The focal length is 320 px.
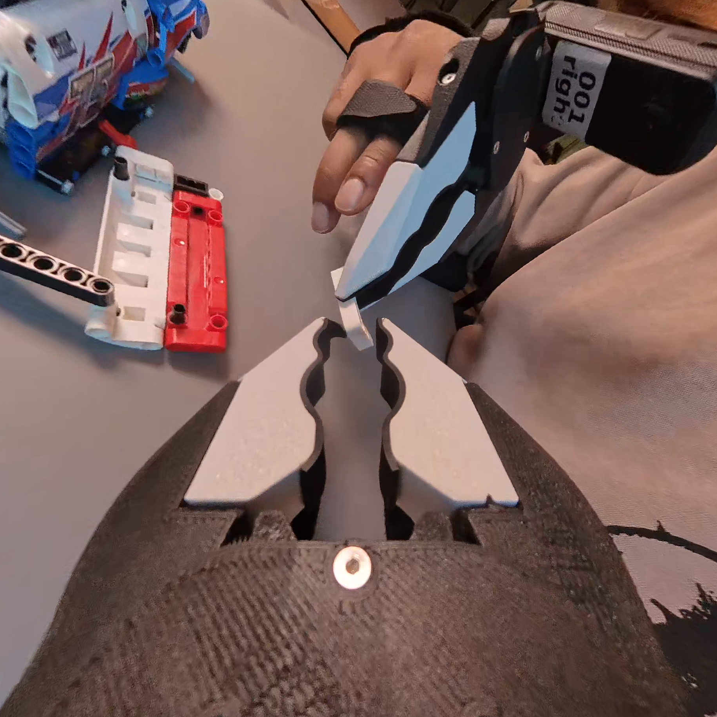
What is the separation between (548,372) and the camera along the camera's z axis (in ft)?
0.821

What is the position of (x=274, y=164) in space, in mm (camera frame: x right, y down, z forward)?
(-65, -151, 240)

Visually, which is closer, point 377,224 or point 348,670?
point 348,670

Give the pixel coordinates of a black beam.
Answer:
[38,263]

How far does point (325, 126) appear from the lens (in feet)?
0.592

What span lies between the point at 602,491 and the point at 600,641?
197mm

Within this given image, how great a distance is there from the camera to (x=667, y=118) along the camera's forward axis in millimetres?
133

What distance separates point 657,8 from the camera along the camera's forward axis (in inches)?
149.32

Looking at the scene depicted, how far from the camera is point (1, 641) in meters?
0.079

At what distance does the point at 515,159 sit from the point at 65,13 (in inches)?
8.40

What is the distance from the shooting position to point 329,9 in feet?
1.464

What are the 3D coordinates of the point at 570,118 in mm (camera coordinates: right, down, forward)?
(113, -129, 167)

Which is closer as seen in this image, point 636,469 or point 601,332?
point 636,469

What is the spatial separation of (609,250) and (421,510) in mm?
305

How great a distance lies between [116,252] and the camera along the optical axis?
0.129m

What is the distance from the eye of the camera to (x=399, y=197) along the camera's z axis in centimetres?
13.4

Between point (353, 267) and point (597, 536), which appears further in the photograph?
point (353, 267)

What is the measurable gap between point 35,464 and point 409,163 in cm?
16.8
